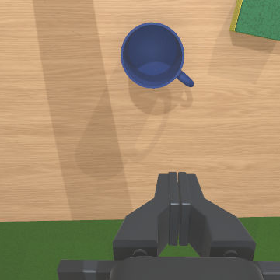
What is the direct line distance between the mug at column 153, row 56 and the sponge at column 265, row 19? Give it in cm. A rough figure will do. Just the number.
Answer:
18
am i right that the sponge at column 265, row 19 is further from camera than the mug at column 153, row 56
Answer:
No
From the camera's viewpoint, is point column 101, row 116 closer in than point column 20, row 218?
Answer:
Yes
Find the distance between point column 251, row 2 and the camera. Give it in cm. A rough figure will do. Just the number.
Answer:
40
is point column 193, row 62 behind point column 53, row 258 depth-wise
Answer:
No
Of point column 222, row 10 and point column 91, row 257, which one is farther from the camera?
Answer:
point column 91, row 257
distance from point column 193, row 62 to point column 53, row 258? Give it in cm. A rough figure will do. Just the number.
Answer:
176
